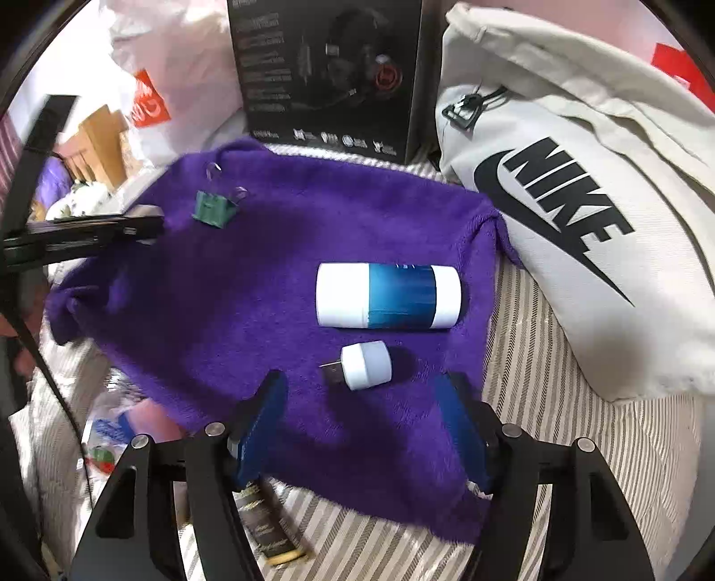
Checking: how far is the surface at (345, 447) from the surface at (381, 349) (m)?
0.054 m

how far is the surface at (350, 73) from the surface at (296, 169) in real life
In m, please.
0.112 m

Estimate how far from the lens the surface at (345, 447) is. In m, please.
0.127 m

